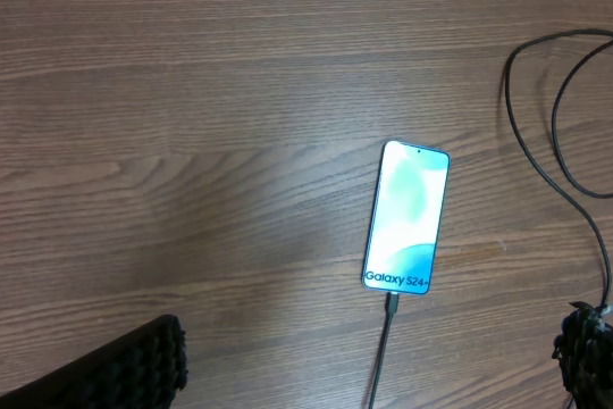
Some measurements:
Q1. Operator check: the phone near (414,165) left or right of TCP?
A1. It's right for the phone near (414,165).

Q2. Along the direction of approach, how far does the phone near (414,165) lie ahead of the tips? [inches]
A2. Around 12.0in to go.

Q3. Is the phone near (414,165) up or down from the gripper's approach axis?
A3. Move down.

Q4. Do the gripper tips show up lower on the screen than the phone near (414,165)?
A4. Yes.

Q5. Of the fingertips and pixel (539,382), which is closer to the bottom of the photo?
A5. Pixel (539,382) is closer to the bottom edge than the fingertips.

